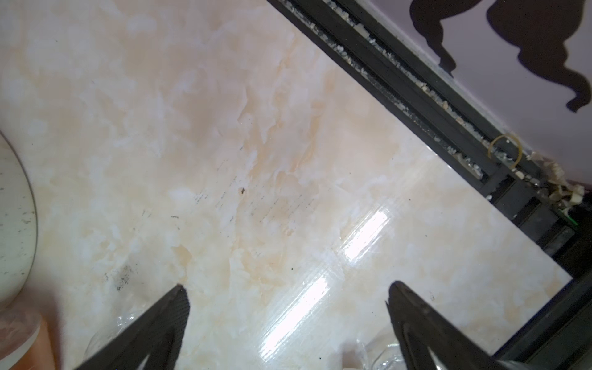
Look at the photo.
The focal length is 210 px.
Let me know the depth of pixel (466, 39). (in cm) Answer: It's roughly 16.3 cm from the lens.
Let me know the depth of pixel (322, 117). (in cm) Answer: It's roughly 16.9 cm from the lens.
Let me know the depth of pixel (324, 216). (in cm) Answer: It's roughly 17.7 cm from the lens.
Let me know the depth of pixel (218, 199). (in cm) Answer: It's roughly 18.1 cm from the lens.
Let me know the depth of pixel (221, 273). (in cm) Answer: It's roughly 18.8 cm from the lens.
